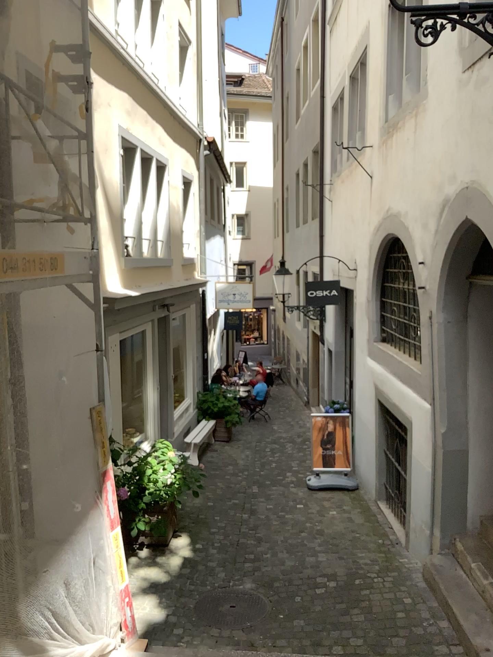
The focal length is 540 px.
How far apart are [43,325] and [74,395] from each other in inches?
27.7

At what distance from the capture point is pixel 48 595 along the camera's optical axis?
287cm

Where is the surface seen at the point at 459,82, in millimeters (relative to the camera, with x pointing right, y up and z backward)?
(1652, 1905, -4238)

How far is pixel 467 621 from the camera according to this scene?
424 centimetres

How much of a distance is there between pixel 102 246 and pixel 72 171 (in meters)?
0.79

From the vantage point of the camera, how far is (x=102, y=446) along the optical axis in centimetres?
404

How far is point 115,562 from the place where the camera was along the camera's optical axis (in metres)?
4.14

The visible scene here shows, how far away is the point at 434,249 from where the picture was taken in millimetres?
4766

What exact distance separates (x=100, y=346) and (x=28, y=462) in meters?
1.47

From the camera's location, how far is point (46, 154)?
2.89 m

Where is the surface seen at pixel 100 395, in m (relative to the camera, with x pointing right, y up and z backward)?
(-1.09, -0.51, -4.02)

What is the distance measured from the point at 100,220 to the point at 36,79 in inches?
47.4

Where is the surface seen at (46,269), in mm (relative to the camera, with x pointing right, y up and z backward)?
(-1067, 303, -2883)

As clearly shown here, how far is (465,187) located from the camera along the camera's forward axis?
429 cm

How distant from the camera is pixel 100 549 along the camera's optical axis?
12.3 feet

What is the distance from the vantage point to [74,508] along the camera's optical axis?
3.38m
